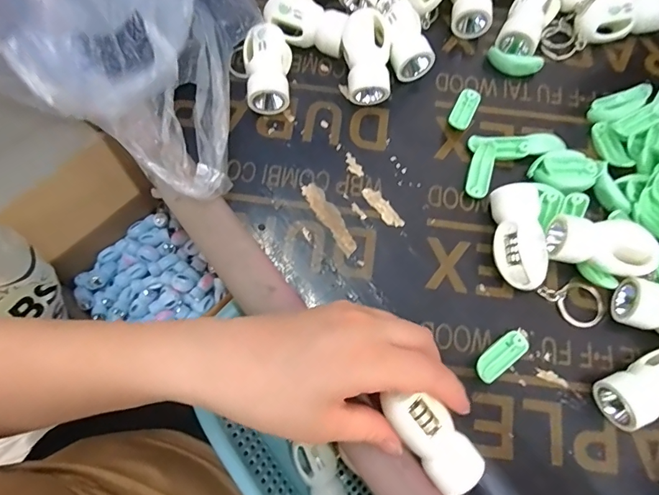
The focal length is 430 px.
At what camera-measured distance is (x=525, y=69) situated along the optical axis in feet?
1.09

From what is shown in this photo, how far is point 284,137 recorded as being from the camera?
0.32 meters

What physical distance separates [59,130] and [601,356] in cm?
127.6

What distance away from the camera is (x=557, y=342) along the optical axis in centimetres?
27.8

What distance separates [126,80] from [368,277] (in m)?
0.18

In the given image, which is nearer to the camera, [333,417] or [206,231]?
[333,417]

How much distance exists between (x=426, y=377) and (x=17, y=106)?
1161 mm

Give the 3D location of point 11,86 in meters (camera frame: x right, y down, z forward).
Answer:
(-0.698, -0.354, 0.940)

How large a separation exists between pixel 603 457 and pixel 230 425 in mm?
259

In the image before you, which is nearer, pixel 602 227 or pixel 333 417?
pixel 333 417

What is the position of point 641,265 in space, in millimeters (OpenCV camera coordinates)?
(198, 12, 271)

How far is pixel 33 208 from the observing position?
84.4 cm

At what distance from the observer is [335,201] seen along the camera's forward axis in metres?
0.31

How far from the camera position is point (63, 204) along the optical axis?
34.33 inches

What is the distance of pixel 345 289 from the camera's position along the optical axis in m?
0.29

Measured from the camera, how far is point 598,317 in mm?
282

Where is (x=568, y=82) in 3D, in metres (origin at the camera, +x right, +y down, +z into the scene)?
(0.189, -0.131, 0.339)

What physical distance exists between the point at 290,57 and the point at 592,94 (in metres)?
0.24

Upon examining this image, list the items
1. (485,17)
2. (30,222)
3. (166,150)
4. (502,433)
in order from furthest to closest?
(30,222), (485,17), (166,150), (502,433)

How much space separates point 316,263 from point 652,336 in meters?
0.22

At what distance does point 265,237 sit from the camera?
29.6cm

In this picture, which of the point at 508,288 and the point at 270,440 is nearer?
the point at 508,288

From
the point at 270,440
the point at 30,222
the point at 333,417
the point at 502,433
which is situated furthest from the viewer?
the point at 30,222
